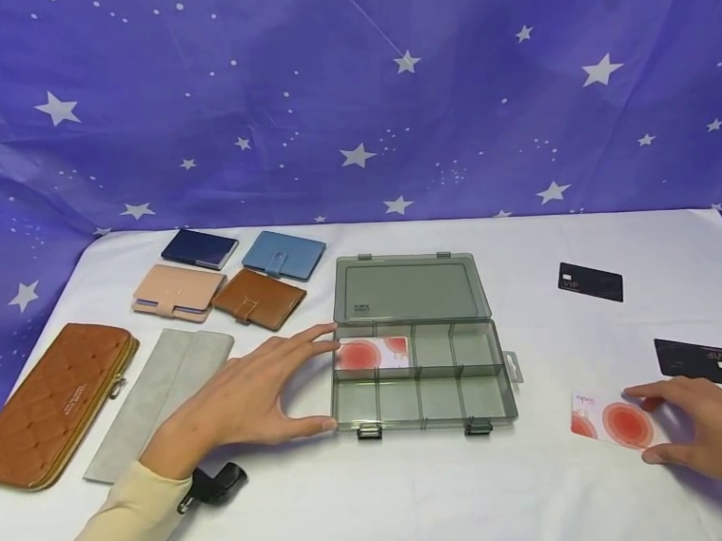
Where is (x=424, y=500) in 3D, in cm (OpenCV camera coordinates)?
(6.4, 25.5, 46.2)

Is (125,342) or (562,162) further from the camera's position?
(562,162)

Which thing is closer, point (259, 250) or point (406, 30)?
point (406, 30)

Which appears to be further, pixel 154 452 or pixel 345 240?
pixel 345 240

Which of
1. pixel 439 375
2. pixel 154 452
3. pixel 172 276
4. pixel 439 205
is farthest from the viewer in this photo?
pixel 439 205

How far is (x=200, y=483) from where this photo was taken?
0.44m

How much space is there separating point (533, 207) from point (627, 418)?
356mm

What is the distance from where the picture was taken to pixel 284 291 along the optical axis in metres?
0.61

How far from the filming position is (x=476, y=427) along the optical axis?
0.47 metres

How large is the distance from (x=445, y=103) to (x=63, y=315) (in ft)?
1.91

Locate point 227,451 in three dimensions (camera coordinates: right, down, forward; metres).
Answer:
(-0.141, 0.212, 0.488)

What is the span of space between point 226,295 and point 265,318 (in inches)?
2.71

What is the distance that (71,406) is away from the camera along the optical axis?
19.95 inches

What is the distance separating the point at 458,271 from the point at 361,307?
0.501 feet

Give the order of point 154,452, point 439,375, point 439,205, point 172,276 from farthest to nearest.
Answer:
point 439,205 → point 172,276 → point 439,375 → point 154,452

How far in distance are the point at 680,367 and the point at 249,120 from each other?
2.043 feet

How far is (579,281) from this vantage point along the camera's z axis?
626mm

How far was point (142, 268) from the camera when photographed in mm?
647

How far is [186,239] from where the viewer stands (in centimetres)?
68.1

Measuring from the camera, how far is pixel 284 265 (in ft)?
2.10

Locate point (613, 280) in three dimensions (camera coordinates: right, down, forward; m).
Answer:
(0.356, 0.016, 0.626)

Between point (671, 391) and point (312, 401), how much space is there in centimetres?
38.2

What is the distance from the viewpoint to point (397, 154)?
0.58 meters
